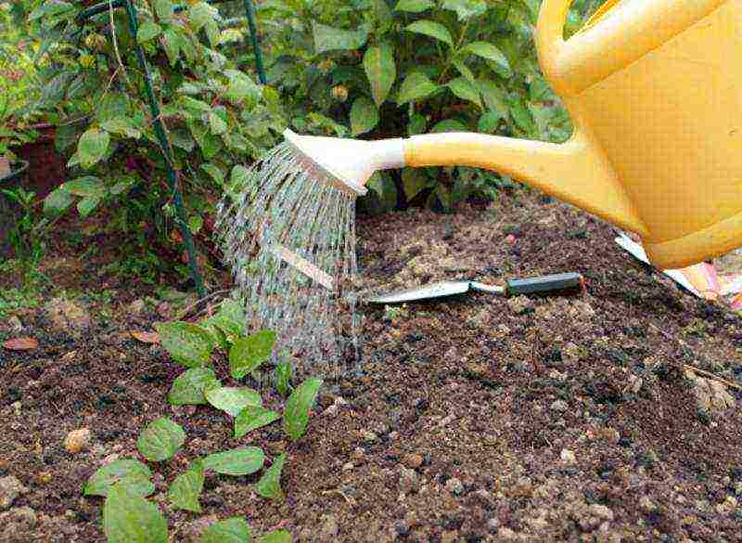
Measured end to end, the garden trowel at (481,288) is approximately 0.3 metres.
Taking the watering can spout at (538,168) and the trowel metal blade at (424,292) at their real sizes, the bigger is the watering can spout.
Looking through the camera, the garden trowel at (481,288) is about 1.5 metres away.
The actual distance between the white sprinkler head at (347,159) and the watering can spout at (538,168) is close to 0.2 metres.
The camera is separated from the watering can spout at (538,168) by 1.3 metres.
